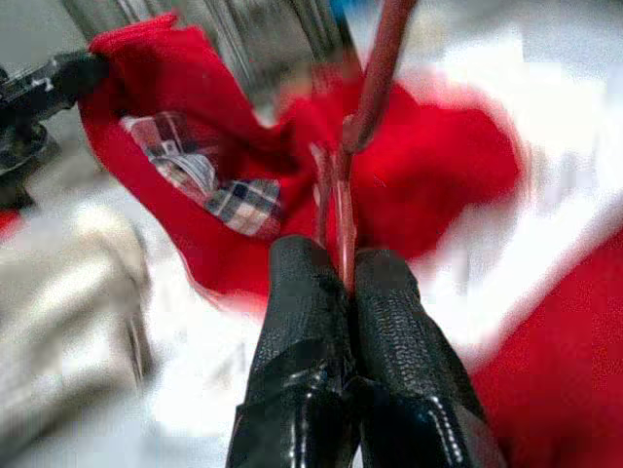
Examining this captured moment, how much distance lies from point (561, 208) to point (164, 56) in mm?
297

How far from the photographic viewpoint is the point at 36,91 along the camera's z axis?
28.2cm

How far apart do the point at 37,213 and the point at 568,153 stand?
1.020 metres

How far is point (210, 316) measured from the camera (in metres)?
0.301

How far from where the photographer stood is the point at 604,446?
6.74 inches

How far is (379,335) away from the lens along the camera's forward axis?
0.210ft

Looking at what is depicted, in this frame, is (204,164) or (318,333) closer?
(318,333)

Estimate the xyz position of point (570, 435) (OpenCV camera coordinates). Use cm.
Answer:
(12.0, 9.2, 17.9)

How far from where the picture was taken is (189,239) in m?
0.307

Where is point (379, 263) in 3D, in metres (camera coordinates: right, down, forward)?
(0.015, 0.006, 0.083)

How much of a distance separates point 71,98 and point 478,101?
0.984 feet

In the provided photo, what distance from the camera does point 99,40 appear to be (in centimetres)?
28.8

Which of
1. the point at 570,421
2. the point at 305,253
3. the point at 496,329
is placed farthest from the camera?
the point at 496,329

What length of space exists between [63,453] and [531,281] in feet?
1.160

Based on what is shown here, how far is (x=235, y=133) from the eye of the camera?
310 millimetres

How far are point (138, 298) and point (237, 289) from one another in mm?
160

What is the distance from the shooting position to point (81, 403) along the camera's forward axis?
0.334 m

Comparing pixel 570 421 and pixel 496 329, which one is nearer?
pixel 570 421

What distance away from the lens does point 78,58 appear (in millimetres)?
285

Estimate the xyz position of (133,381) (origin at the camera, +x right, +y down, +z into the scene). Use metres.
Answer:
(-0.147, 0.124, 0.329)

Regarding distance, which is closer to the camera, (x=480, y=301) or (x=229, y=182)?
(x=480, y=301)

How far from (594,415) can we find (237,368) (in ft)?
0.658

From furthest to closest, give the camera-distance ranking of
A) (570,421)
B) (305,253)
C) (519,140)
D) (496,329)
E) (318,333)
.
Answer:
1. (519,140)
2. (496,329)
3. (570,421)
4. (305,253)
5. (318,333)
